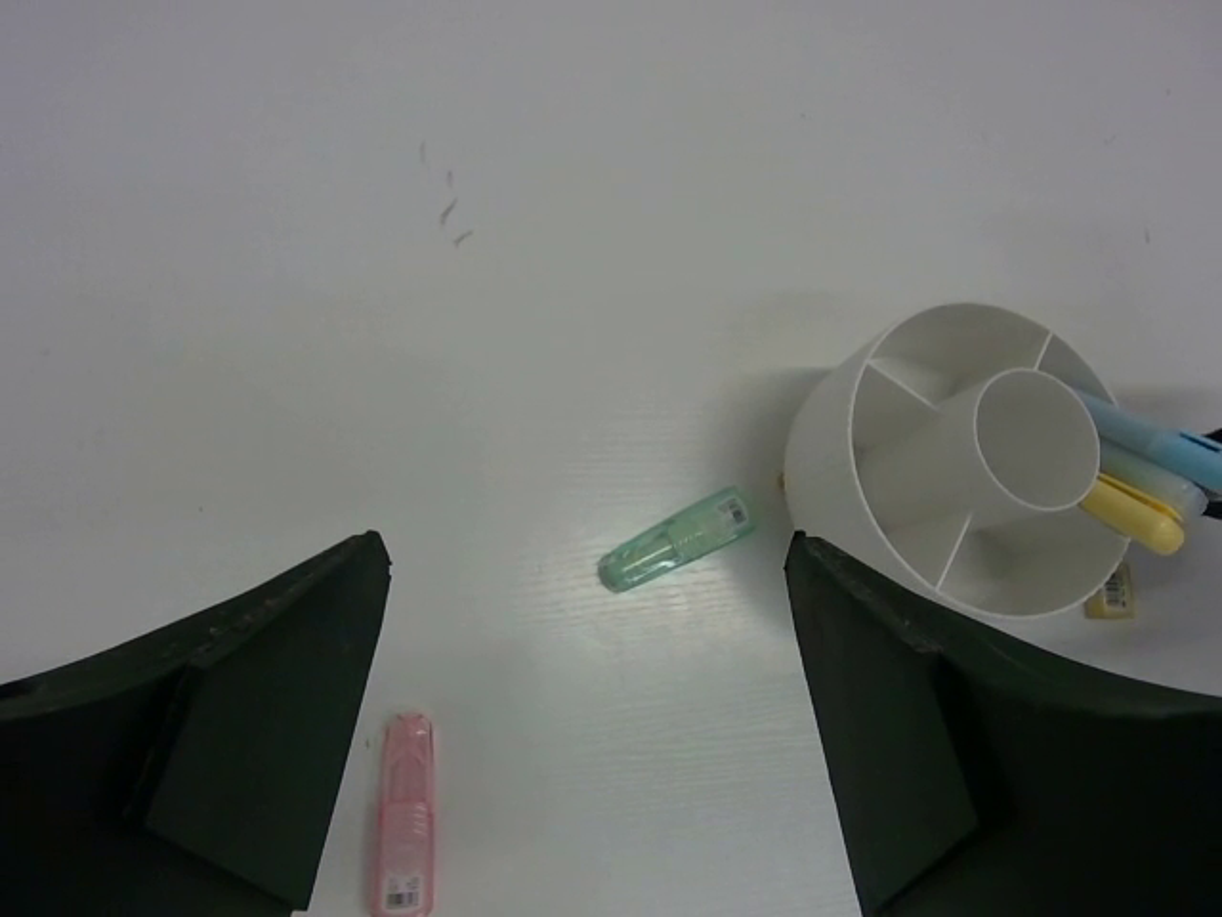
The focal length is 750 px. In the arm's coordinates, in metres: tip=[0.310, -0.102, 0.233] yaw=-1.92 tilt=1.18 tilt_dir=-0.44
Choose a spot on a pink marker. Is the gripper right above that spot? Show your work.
Pink marker: pixel (405, 810)
Where the gripper would land: (502, 636)
Error right in the picture ~ -0.040 m
Error up in the picture ~ -0.076 m
Picture right, in the arm's axes = (cos(yaw), sin(yaw)) = (cos(-1.92), sin(-1.92)) = (-0.342, -0.940)
Picture up, in the arm's axes = (-sin(yaw), cos(yaw)) = (0.940, -0.342)
Move = error right * picture right + error up * picture up = -0.040 * (-0.342, -0.940) + (-0.076) * (0.940, -0.342) = (-0.058, 0.064) m
New position = tip + move = (0.310, -0.102) + (-0.058, 0.064) = (0.252, -0.038) m
Distance to move = sqrt((-0.058)**2 + 0.064**2) = 0.086 m
Lined up (within 0.02 m)? 0.086 >= 0.02, so no
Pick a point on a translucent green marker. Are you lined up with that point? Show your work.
Translucent green marker: pixel (718, 520)
Where the gripper would land: (502, 636)
Error right in the picture ~ 0.108 m
Error up in the picture ~ 0.057 m
Picture right, in the arm's axes = (cos(yaw), sin(yaw)) = (cos(-1.92), sin(-1.92)) = (-0.342, -0.940)
Picture up, in the arm's axes = (-sin(yaw), cos(yaw)) = (0.940, -0.342)
Move = error right * picture right + error up * picture up = 0.108 * (-0.342, -0.940) + 0.057 * (0.940, -0.342) = (0.017, -0.121) m
New position = tip + move = (0.310, -0.102) + (0.017, -0.121) = (0.327, -0.223) m
Distance to move = sqrt(0.017**2 + (-0.121)**2) = 0.122 m
Lined up (within 0.02 m)? 0.122 >= 0.02, so no
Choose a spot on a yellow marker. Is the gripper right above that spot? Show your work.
Yellow marker: pixel (1117, 505)
Where the gripper would land: (502, 636)
Error right in the picture ~ 0.255 m
Error up in the picture ~ 0.047 m
Picture right, in the arm's axes = (cos(yaw), sin(yaw)) = (cos(-1.92), sin(-1.92)) = (-0.342, -0.940)
Picture up, in the arm's axes = (-sin(yaw), cos(yaw)) = (0.940, -0.342)
Move = error right * picture right + error up * picture up = 0.255 * (-0.342, -0.940) + 0.047 * (0.940, -0.342) = (-0.043, -0.256) m
New position = tip + move = (0.310, -0.102) + (-0.043, -0.256) = (0.267, -0.358) m
Distance to move = sqrt((-0.043)**2 + (-0.256)**2) = 0.260 m
Lined up (within 0.02 m)? 0.260 >= 0.02, so no
